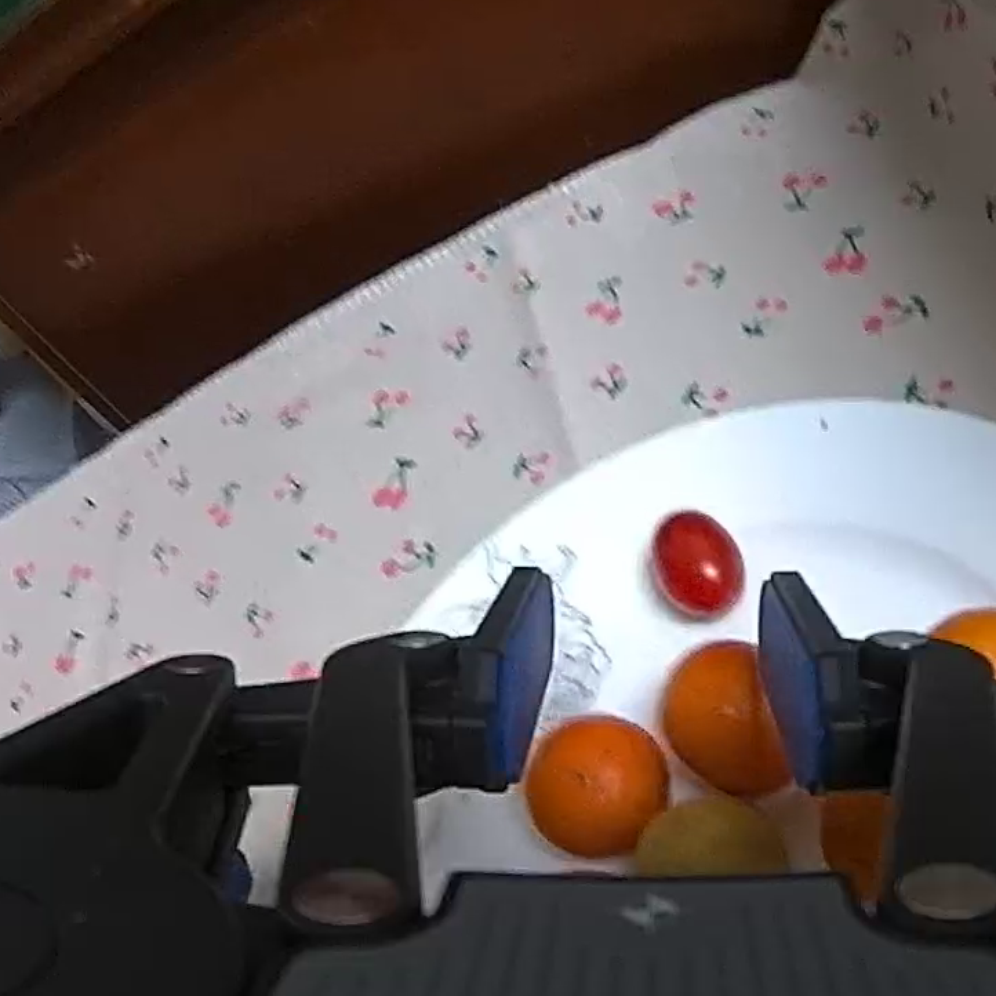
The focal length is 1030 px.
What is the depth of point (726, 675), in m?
0.187
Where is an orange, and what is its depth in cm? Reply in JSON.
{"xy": [718, 723], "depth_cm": 18.2}
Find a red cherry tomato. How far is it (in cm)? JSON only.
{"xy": [695, 560], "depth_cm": 22.3}
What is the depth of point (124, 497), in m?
0.373
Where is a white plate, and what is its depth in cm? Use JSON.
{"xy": [909, 511], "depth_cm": 22.0}
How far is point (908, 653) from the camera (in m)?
0.097
